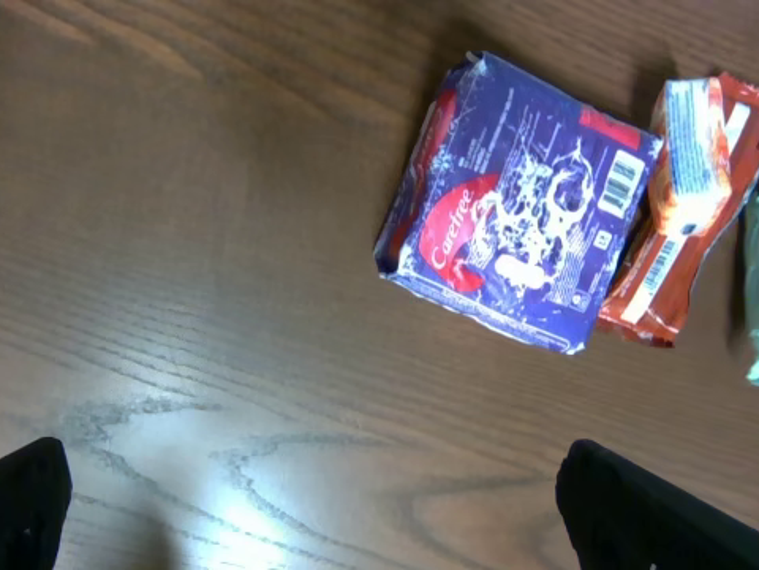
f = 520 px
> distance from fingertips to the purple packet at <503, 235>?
7.8in
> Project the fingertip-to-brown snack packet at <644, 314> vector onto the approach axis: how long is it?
7.8in
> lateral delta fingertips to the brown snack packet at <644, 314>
7.9in right
